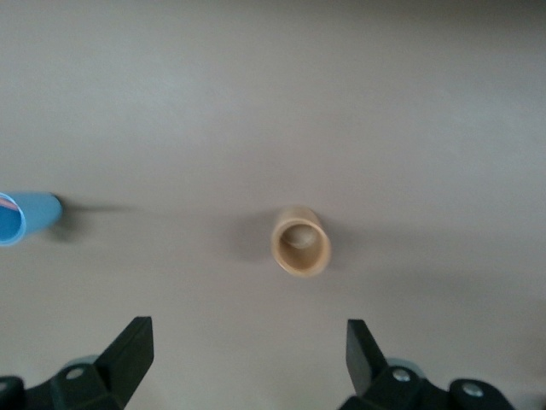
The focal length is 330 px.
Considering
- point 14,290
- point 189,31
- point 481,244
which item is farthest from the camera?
point 14,290

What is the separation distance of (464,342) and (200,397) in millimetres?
527

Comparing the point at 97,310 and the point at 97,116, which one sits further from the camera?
the point at 97,310

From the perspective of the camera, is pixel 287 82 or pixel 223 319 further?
pixel 223 319

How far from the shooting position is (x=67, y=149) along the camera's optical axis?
1.905 feet

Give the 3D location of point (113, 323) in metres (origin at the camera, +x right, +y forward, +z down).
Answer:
(-0.314, 0.634, 0.226)

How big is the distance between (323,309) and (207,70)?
473 millimetres

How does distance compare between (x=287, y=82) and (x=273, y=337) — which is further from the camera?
(x=273, y=337)

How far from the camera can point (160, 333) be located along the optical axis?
635 mm

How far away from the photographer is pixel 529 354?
0.622m

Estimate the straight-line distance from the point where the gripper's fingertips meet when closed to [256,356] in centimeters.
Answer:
52.8

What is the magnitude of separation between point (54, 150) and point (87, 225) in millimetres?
145

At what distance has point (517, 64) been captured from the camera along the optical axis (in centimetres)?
53.8

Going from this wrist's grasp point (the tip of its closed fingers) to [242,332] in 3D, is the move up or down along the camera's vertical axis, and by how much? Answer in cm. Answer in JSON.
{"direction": "down", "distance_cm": 18.2}

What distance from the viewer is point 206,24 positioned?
0.540m

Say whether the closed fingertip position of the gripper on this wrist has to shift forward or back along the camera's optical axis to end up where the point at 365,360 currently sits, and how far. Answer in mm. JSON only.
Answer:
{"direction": "back", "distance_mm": 46}

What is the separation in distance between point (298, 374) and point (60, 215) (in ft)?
1.773

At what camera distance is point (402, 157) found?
1.862ft

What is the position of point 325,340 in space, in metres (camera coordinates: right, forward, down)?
(0.096, 0.628, 0.256)

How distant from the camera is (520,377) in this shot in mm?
630

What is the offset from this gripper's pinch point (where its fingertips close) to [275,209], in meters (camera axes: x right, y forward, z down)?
(0.011, 0.425, -0.054)

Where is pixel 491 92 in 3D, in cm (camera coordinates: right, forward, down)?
(36.2, 54.6, -19.0)

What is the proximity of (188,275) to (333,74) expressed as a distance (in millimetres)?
439

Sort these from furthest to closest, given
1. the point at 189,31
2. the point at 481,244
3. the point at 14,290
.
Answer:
the point at 14,290 > the point at 481,244 > the point at 189,31

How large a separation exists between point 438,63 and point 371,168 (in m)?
0.202

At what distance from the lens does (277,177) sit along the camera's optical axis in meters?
0.579

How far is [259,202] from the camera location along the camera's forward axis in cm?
58.7
